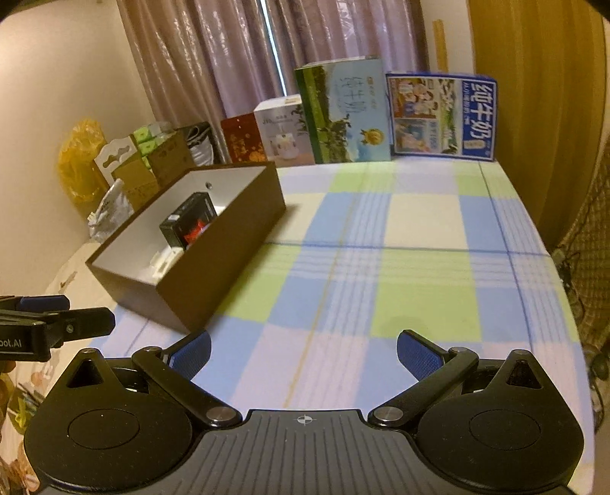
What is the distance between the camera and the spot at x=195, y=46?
124.2 centimetres.
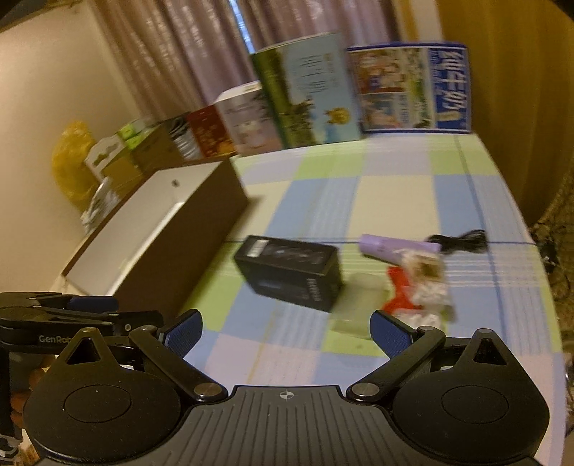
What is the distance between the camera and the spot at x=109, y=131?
149.1 centimetres.
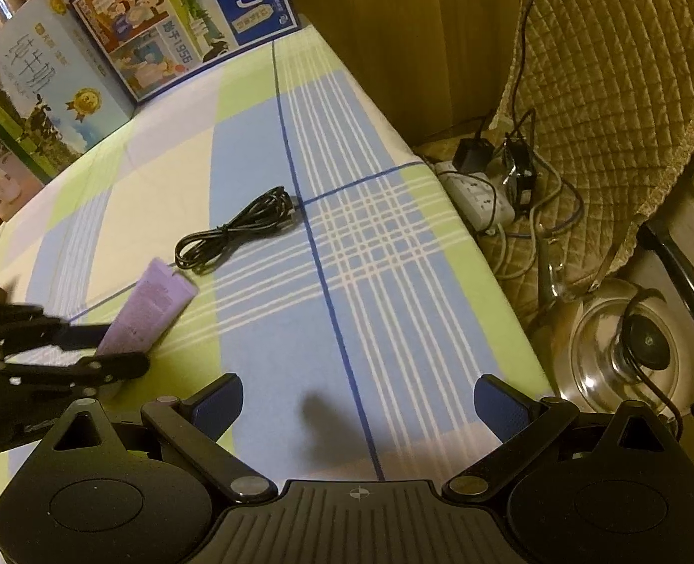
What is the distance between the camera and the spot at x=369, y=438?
17.4 centimetres.
